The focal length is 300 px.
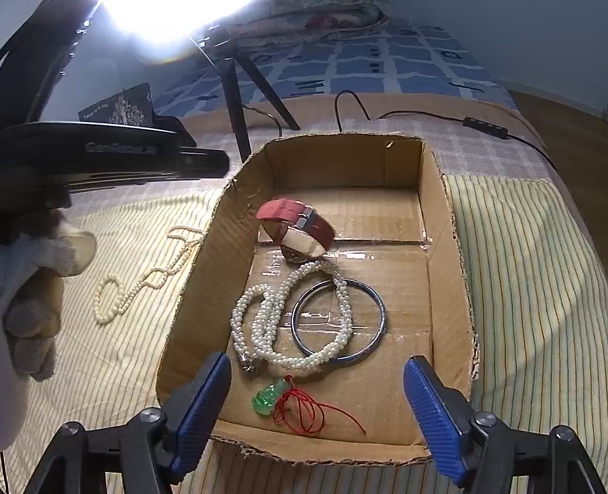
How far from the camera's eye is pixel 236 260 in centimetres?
25.0

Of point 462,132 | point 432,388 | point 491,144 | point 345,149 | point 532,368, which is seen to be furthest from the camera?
point 462,132

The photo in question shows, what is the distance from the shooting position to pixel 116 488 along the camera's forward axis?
0.154m

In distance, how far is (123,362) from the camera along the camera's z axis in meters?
0.233

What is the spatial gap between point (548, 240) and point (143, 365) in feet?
1.308

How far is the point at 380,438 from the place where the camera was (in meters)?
0.158

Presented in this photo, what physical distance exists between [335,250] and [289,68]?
66.1 centimetres

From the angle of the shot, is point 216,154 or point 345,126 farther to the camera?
point 345,126

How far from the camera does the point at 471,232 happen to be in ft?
0.808

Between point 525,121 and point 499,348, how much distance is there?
1.416ft

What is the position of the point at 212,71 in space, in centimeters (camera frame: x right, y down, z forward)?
(-31.5, -61.3, 87.7)

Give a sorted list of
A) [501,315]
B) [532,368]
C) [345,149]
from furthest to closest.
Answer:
[345,149]
[501,315]
[532,368]

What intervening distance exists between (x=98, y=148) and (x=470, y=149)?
390 millimetres

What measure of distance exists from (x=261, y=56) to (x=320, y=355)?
3.228 ft

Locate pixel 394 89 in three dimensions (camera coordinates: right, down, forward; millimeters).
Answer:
(173, -313, 515)

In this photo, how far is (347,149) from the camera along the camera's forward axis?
0.282 m

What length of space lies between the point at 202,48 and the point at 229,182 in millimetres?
217

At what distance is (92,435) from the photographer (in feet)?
0.194

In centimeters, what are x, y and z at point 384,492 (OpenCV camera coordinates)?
(5.0, 15.3, 13.7)

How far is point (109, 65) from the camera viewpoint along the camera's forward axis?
2.047 feet

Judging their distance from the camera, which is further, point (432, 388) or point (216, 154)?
point (216, 154)

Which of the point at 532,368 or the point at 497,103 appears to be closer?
the point at 532,368

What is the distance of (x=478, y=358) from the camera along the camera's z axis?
0.413 feet
